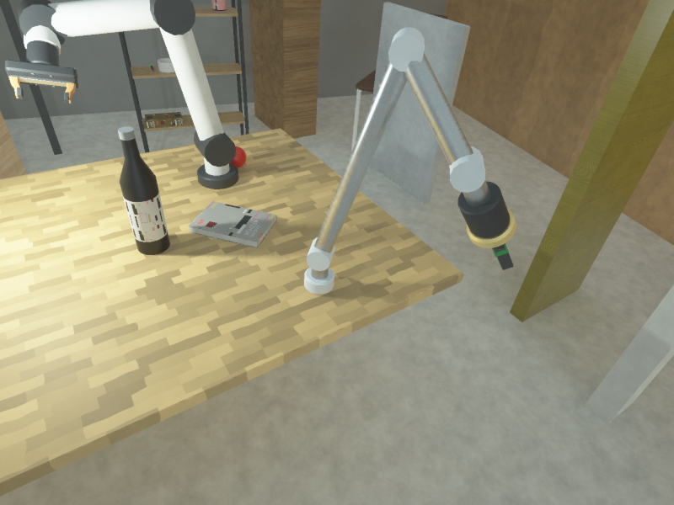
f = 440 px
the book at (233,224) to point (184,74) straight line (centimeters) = 39.5
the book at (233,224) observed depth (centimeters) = 114.2
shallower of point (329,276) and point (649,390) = point (329,276)
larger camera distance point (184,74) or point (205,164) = point (205,164)
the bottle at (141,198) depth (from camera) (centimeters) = 95.6
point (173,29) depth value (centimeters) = 101.2
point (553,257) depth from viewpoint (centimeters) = 163.9
